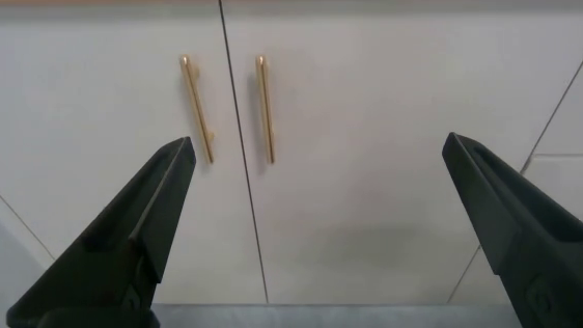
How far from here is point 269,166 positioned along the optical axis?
1.559 feet

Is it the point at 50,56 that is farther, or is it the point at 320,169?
the point at 320,169

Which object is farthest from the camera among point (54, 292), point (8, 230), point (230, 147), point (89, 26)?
point (8, 230)

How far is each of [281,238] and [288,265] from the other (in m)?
0.09

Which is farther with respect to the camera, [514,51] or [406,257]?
[406,257]

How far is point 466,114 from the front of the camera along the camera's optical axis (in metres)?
0.41

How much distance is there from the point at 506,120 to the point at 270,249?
0.43m

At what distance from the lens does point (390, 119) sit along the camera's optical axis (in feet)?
1.37

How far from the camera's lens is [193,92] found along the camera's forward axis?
0.38 metres

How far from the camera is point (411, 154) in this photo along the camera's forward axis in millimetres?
456

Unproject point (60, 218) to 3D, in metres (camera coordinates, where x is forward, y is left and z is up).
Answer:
(0.568, 0.389, -0.092)

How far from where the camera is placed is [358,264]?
655mm

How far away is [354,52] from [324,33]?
3.9 centimetres

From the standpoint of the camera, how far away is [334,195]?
0.52 metres

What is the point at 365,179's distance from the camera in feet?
1.60

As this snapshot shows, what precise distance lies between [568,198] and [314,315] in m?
0.62

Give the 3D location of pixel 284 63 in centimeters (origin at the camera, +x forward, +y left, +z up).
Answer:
(36.8, 0.8, 10.9)

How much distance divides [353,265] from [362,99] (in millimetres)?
379

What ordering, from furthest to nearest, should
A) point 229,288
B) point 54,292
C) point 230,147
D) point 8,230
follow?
1. point 229,288
2. point 8,230
3. point 230,147
4. point 54,292

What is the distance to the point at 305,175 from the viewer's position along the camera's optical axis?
48.8 centimetres

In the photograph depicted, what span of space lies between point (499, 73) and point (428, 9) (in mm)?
120

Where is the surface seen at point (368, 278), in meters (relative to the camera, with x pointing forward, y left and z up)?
(0.693, -0.157, -0.235)
